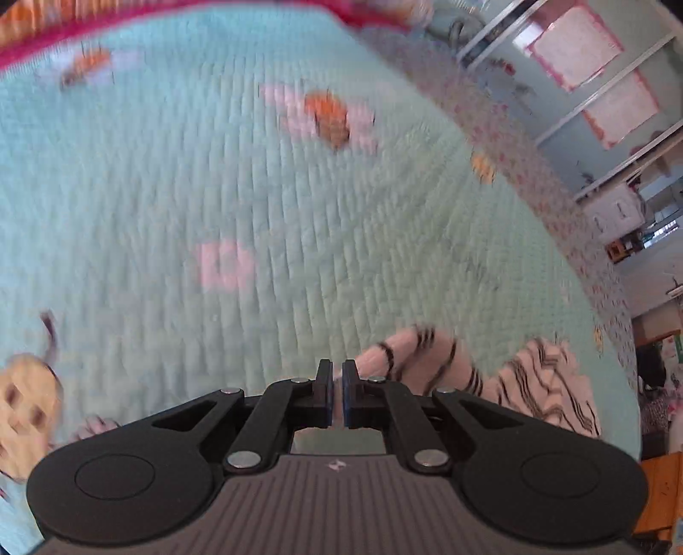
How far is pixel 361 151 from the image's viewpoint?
40.8cm

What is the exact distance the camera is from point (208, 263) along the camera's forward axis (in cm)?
24.1

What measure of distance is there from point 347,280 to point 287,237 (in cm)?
6.9

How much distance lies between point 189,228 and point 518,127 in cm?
137.2

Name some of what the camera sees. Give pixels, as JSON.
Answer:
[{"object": "sleeve", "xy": [431, 359]}]

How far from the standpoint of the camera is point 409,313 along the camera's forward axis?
32.8 centimetres

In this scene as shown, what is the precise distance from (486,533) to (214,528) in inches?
1.81

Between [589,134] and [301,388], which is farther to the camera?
[589,134]

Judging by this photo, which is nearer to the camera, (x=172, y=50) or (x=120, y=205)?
(x=120, y=205)

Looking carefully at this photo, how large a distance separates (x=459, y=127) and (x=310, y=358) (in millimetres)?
677

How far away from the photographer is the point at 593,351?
0.55 metres

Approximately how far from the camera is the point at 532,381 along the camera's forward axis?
1.217ft

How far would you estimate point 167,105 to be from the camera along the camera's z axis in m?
0.28

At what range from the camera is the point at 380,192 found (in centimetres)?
38.8

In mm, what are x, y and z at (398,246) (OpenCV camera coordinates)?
(67, -45, 362)

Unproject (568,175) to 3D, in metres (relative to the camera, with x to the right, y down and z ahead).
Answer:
(1.629, -0.791, 1.735)

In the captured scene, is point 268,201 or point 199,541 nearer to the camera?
point 199,541

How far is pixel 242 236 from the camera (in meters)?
0.27
